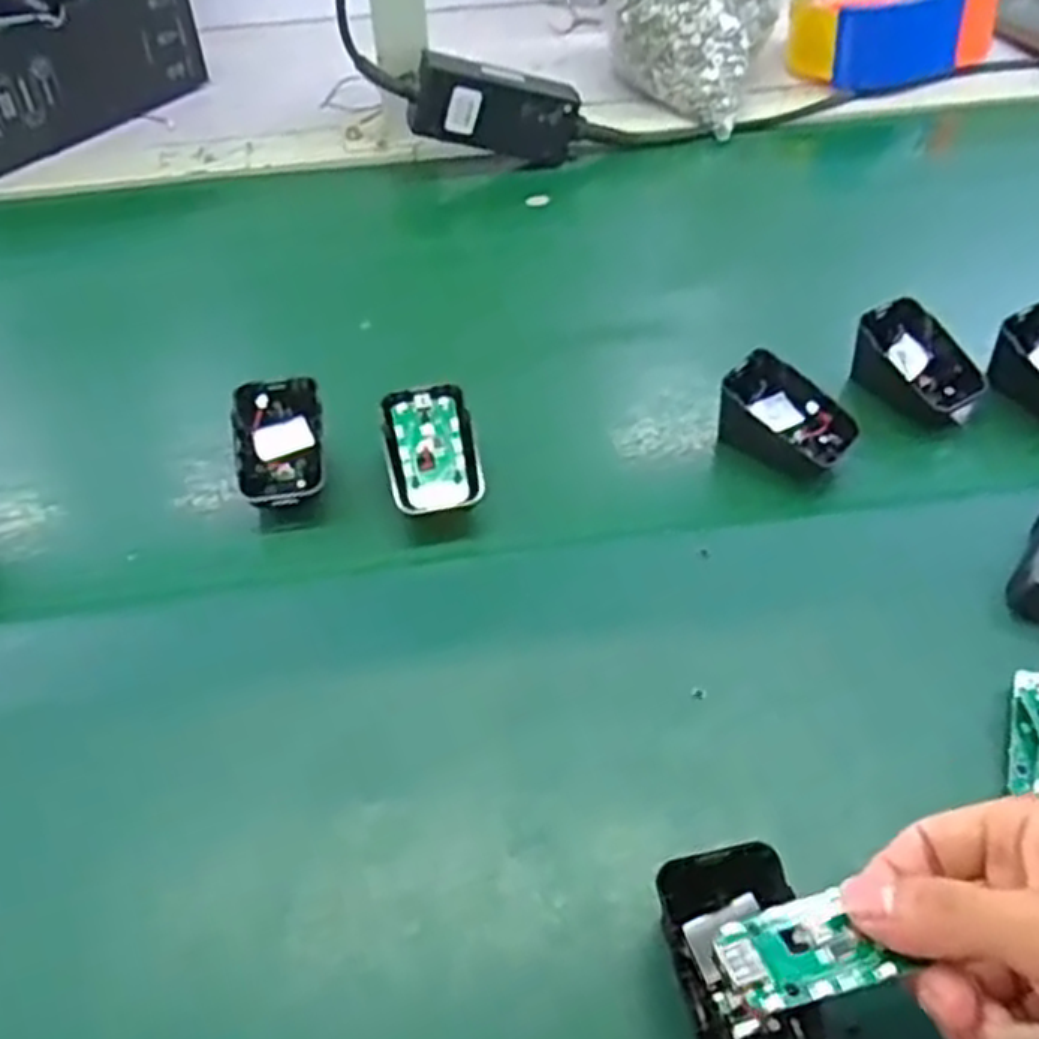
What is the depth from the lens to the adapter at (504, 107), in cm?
71.1
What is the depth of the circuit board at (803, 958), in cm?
29.9
